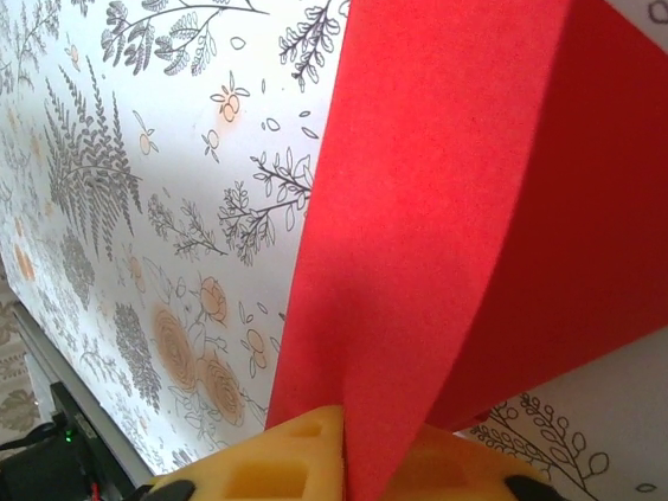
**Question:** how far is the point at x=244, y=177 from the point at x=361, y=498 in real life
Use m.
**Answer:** approx 0.093 m

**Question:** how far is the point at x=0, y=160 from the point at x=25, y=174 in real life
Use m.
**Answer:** approx 0.097 m

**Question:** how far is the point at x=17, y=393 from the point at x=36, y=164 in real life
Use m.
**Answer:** approx 0.500 m

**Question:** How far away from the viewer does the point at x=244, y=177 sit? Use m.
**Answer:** It's roughly 0.131 m from the lens.

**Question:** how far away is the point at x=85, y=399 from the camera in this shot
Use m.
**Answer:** Around 0.405 m.

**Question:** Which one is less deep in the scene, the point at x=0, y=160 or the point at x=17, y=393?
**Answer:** The point at x=0, y=160 sits closer.

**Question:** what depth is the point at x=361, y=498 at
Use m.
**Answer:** Somewhere near 0.060 m.

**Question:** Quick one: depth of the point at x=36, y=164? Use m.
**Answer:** Its depth is about 0.320 m.

